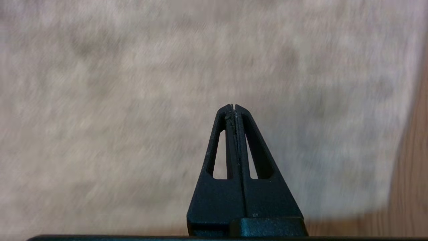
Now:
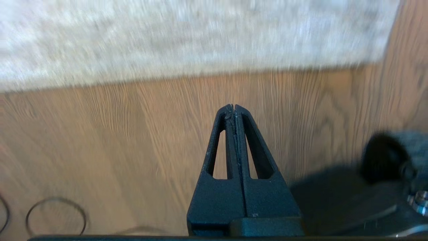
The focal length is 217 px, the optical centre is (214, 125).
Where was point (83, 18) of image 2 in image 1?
[62, 181]
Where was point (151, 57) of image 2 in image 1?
[136, 212]
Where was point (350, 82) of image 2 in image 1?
[351, 218]
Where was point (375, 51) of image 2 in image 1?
[373, 196]
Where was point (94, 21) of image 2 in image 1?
[74, 183]
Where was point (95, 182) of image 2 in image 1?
out of view
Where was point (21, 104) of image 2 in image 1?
out of view
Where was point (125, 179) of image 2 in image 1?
out of view
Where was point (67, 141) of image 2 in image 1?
out of view
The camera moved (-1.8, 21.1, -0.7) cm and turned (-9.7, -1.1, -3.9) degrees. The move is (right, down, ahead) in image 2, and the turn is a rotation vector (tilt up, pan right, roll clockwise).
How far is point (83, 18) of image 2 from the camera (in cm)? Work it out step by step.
In image 1: (62, 181)
Lens distortion: small
Corrected for the turn = (62, 181) rotated by (9.7, 1.1, 3.9) degrees = (70, 133)
Shift in y = 133 - 18 = 115 px
Pixels from centre = 133 - 125 = 8 px
Depth = (focal length × move down - pixels from centre × move ahead) / shift = (217 × 21.1 - 8 × (-0.7)) / 115 = (4578.7 - (-5.6)) / 115 = 4584.3 / 115 = 39.9 cm
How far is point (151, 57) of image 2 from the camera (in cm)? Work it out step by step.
In image 1: (136, 212)
Lens distortion: small
Corrected for the turn = (136, 212) rotated by (9.7, 1.1, 3.9) degrees = (140, 166)
Shift in y = 166 - 57 = 109 px
Pixels from centre = 166 - 125 = 41 px
Depth = (focal length × move down - pixels from centre × move ahead) / shift = (217 × 21.1 - 41 × (-0.7)) / 109 = (4578.7 - (-28.7)) / 109 = 4607.4 / 109 = 42.3 cm
